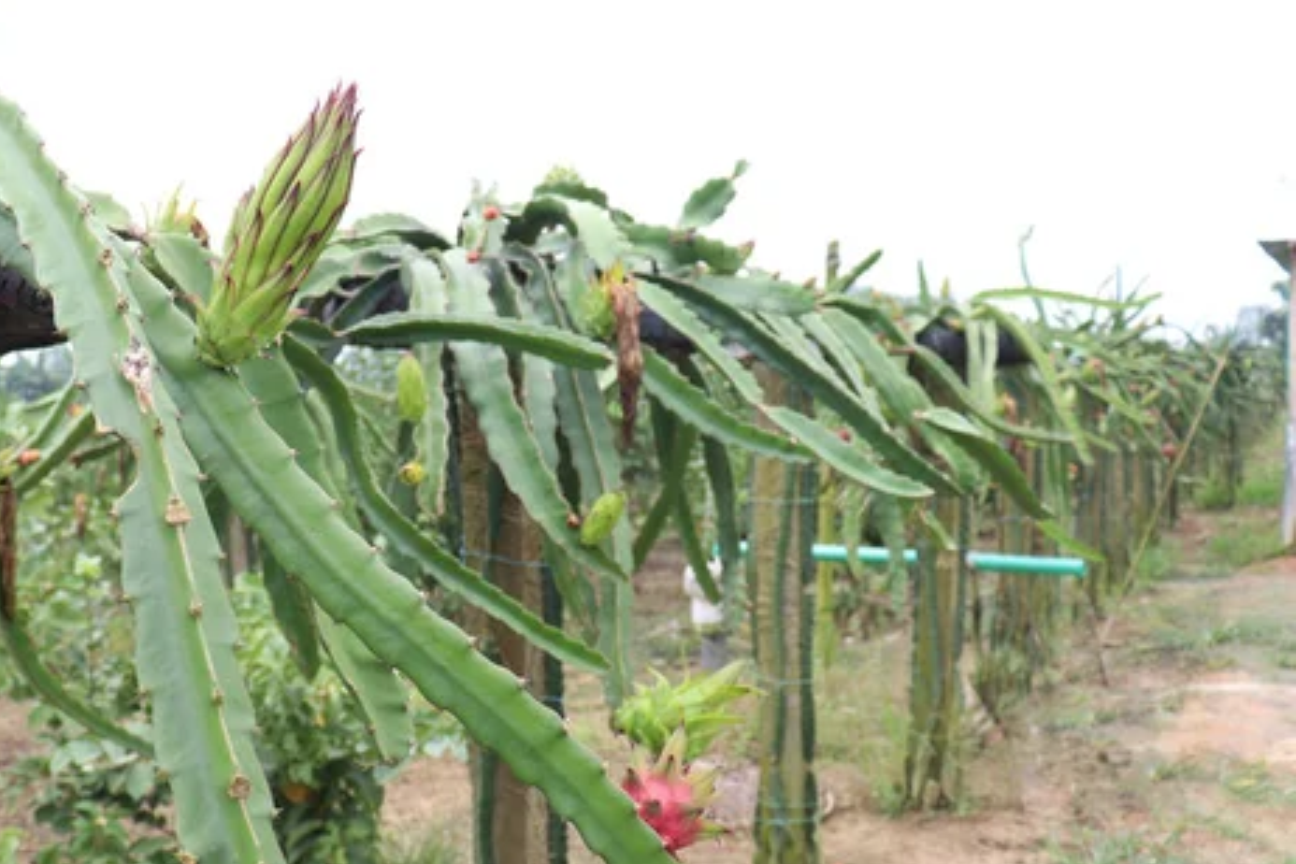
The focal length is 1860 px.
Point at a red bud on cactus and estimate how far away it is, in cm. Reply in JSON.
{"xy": [671, 798], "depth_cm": 148.8}
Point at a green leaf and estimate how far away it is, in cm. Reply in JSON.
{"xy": [453, 674], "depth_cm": 118.1}
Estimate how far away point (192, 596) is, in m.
1.11
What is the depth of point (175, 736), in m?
1.10
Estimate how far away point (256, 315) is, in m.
1.19
